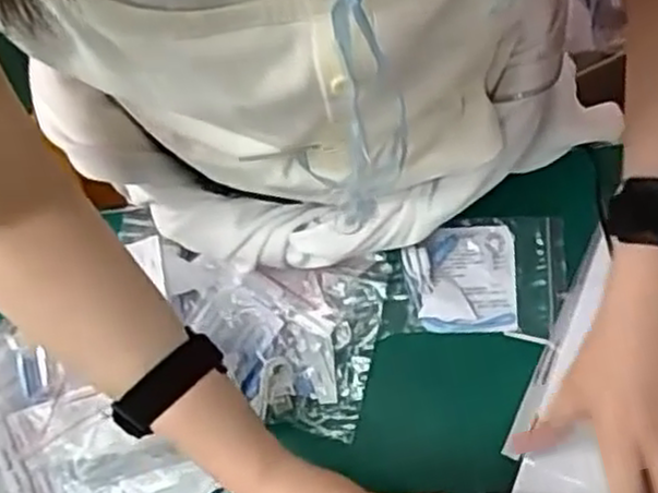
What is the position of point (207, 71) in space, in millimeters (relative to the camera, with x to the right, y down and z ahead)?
(-39, -59, 293)

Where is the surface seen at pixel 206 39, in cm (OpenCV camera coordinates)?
(-3.8, -6.8, 28.6)

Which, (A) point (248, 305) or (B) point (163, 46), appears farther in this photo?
(A) point (248, 305)

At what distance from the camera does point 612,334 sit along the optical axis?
40.1cm

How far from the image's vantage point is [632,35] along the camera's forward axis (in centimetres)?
41.4

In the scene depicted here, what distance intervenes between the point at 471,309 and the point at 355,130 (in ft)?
0.913

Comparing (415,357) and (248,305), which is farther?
(415,357)

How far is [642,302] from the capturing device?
1.286 ft

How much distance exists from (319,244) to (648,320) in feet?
0.727

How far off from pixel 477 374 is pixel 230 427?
245mm

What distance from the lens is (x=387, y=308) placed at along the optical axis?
0.575m

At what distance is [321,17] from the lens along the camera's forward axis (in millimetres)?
290

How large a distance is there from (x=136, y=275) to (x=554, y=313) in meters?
0.283

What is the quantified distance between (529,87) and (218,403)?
0.859ft

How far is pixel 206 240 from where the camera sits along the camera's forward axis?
548mm

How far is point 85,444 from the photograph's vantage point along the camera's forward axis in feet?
1.840

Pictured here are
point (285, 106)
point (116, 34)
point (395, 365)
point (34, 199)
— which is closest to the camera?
point (116, 34)

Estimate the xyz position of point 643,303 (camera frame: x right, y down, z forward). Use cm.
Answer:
(16.6, 2.9, 39.2)

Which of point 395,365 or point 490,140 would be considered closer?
point 490,140

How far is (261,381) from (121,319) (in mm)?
146

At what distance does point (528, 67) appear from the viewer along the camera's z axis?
468 mm

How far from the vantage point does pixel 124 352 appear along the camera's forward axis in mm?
442

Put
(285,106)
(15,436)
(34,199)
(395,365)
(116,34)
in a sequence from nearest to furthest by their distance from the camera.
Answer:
(116,34)
(285,106)
(34,199)
(15,436)
(395,365)
